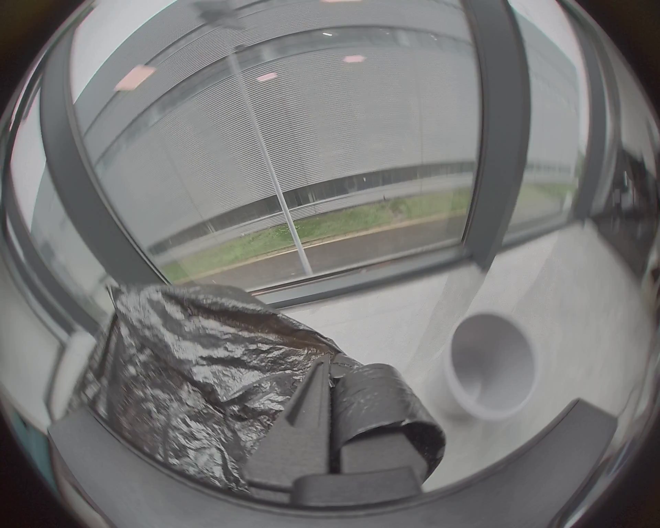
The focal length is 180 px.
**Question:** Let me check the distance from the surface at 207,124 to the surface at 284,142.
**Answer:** 22.5 cm

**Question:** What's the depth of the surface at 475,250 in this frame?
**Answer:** 65.9 cm

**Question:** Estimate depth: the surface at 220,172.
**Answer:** 43.8 cm

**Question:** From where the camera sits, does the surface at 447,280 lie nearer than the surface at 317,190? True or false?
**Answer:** False

